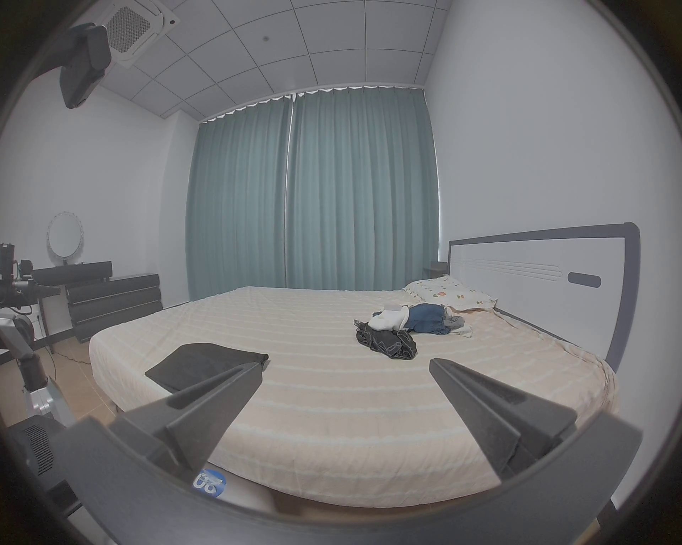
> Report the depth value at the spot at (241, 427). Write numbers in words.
One foot
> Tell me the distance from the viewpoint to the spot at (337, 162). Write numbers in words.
Six feet
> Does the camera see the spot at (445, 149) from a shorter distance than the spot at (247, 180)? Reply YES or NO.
YES
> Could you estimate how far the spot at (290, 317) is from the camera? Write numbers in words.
Three feet
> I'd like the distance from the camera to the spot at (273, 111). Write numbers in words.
Six feet
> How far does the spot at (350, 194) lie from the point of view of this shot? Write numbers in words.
Six feet
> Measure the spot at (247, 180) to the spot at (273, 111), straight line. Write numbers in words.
Three feet
